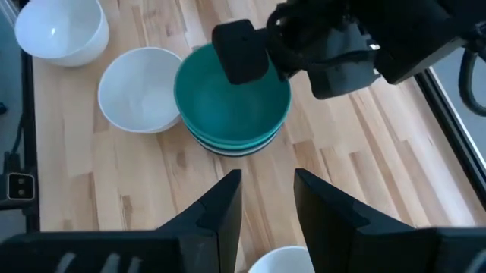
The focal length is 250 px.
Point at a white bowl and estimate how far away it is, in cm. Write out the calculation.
Pixel: (135, 88)
Endpoints: (138, 132), (140, 48)
Apparent span = √((140 - 138)² + (132 - 48)²) = 84 px
True span ≈ 14.1 cm
Depth = focal length × true span / apparent span = 250 × 14.1 / 84 = 42.0 cm
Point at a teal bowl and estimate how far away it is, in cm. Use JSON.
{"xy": [233, 114], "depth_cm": 35.9}
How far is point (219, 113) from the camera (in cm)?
35.5
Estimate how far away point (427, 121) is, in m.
0.461
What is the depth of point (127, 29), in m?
0.522
